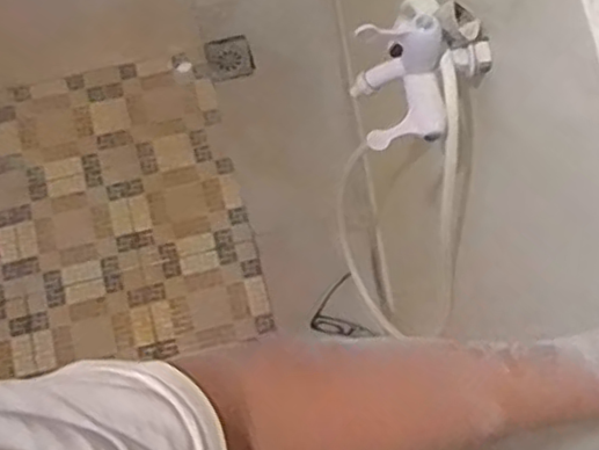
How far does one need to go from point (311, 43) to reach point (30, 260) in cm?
84.4

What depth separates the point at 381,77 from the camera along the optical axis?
2.678 ft

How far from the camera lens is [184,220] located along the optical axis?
1723mm

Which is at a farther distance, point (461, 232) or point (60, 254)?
point (60, 254)

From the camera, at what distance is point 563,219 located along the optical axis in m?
0.927

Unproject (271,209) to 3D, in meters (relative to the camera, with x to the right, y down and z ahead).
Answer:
(-0.063, -0.035, 1.699)

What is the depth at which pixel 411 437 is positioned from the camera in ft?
1.408

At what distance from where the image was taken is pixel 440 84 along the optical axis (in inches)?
31.50

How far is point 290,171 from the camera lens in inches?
68.24

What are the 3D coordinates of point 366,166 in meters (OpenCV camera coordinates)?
(0.143, -0.125, 1.602)

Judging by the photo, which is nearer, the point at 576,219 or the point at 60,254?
the point at 576,219

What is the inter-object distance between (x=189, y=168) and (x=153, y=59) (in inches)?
12.68

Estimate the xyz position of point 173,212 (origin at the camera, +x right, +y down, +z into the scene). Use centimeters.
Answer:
(-29.0, -2.8, 172.8)

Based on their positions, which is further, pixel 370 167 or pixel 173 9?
pixel 173 9

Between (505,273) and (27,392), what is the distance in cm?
74.2

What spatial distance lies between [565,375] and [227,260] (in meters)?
1.308

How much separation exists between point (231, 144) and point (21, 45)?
60.0 centimetres

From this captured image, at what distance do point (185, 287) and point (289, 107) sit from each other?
1.646 ft

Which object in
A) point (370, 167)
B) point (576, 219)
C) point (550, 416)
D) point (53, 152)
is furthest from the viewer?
point (53, 152)

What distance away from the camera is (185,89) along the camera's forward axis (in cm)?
185.8

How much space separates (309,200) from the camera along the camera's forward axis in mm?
1674

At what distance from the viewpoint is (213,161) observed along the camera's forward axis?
5.873 ft

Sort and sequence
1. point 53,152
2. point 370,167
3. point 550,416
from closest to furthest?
point 550,416 → point 370,167 → point 53,152
